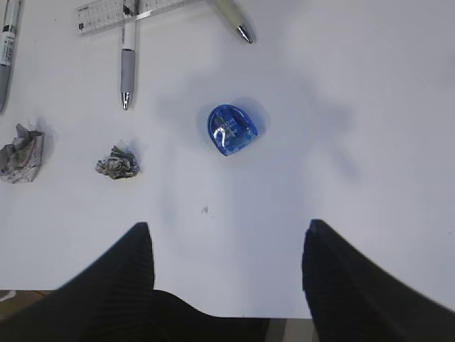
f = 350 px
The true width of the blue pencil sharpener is 36 millimetres.
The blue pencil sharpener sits 292 millimetres from the camera.
